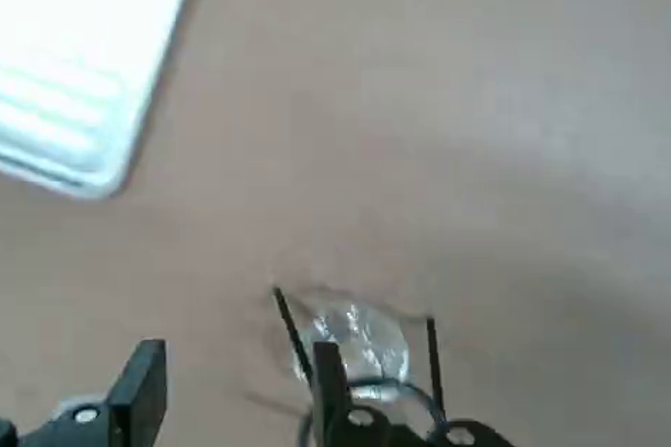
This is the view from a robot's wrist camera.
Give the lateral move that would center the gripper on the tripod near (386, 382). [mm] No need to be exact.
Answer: right by 91
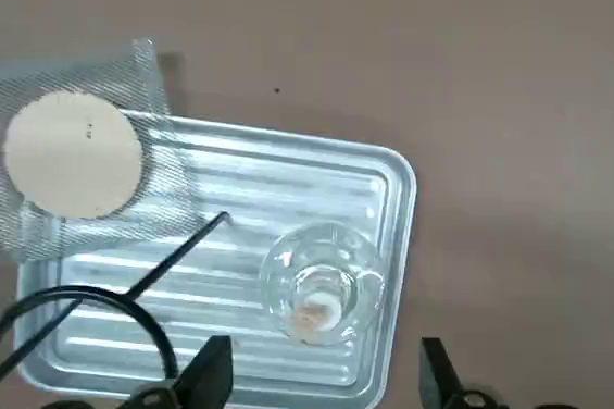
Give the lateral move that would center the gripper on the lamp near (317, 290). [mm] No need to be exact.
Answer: left by 10
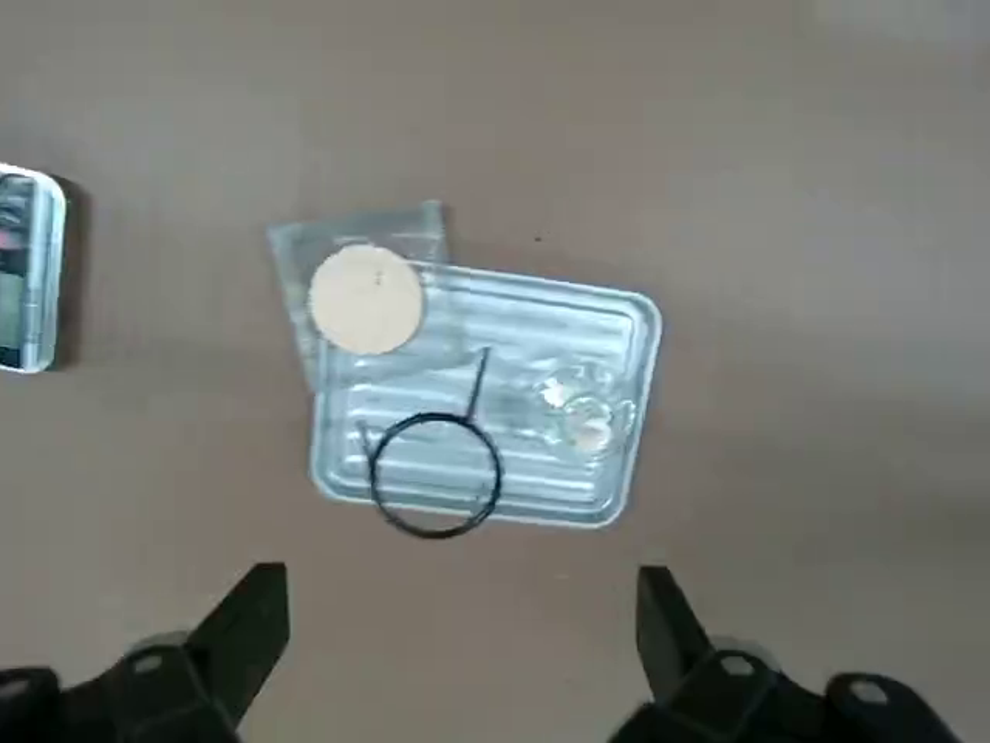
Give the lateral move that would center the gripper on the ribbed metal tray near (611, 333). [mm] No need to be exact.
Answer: right by 93
